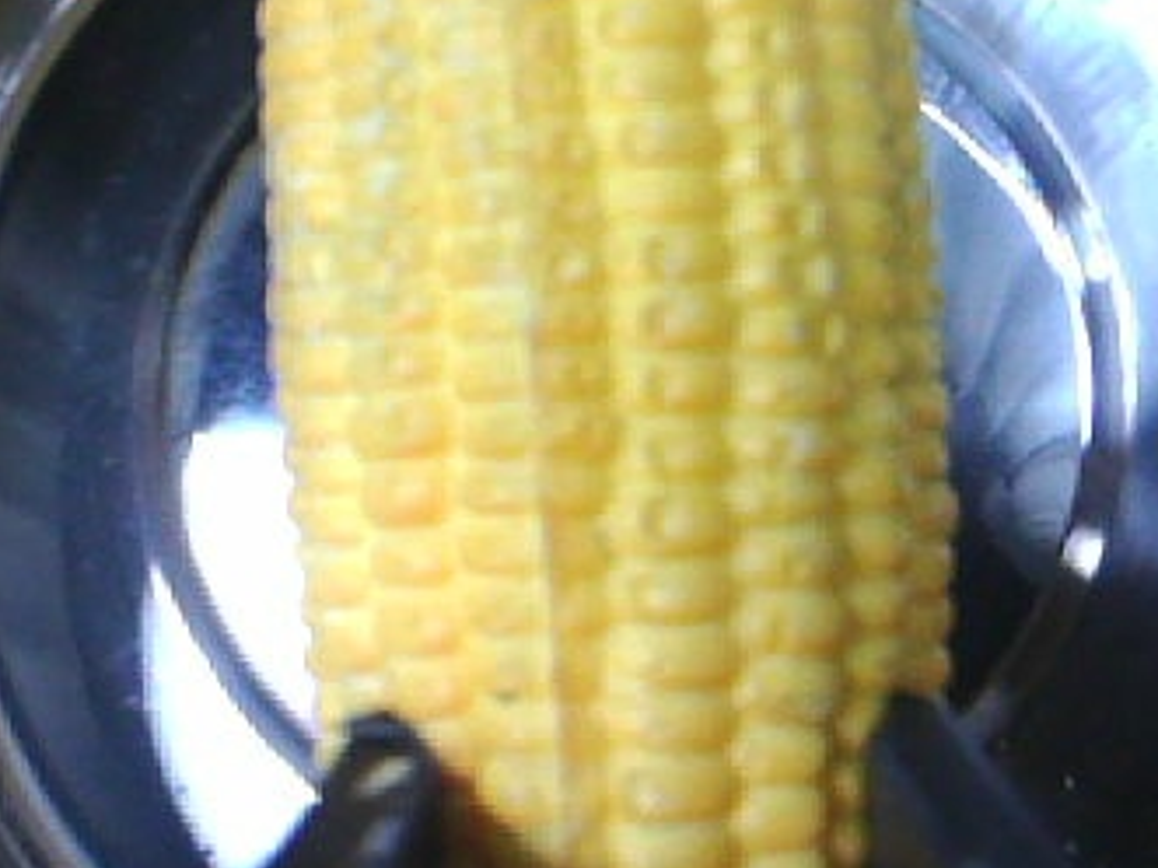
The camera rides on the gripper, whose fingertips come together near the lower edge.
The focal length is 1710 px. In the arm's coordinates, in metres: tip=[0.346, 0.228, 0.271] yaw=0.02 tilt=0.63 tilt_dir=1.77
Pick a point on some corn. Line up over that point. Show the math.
Corn: pixel (603, 264)
Going straight down, the gripper lands at: (632, 832)
Gap right in the picture ≈ 0.004 m
Gap up in the picture ≈ 0.031 m
Picture right, in the arm's axes = (cos(yaw), sin(yaw)) = (cos(0.02), sin(0.02)) = (1.000, 0.020)
Picture up, in the arm's axes = (-sin(yaw), cos(yaw)) = (-0.020, 1.000)
Move = gap right × picture right + gap up × picture up = 0.004 × (1.000, 0.020) + 0.031 × (-0.020, 1.000) = (0.003, 0.031) m
New position = tip + move = (0.346, 0.228) + (0.003, 0.031) = (0.349, 0.259) m
Length of the move = √(0.003² + 0.031²) = 0.031 m
Already lined up (within 0.02 m)? 0.031 ≥ 0.02, so no
